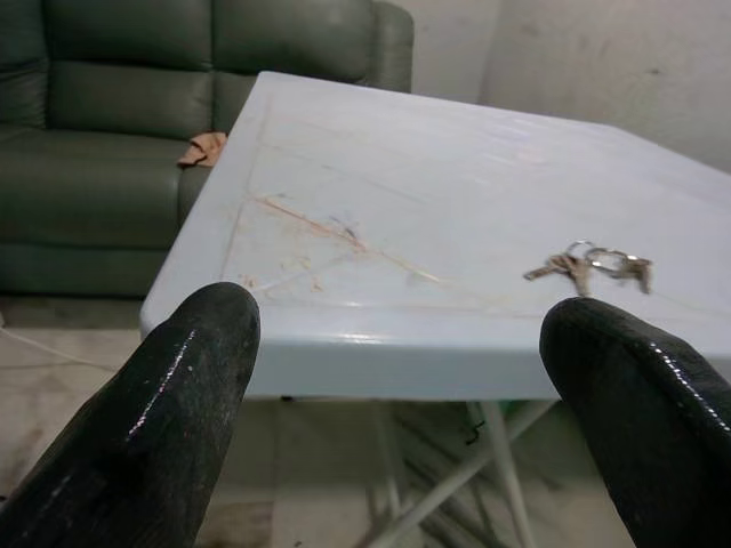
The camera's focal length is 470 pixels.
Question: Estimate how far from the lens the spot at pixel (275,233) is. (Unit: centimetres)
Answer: 33.5

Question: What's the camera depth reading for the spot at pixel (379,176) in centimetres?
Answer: 47.7

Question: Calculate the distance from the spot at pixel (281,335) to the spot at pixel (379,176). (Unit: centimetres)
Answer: 27.5

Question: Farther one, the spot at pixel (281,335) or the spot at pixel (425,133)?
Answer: spot at pixel (425,133)

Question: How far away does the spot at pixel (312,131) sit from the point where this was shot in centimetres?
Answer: 58.6

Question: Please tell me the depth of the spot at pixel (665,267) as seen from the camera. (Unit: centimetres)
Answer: 38.0

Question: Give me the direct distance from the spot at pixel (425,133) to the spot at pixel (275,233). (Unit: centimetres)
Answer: 41.5

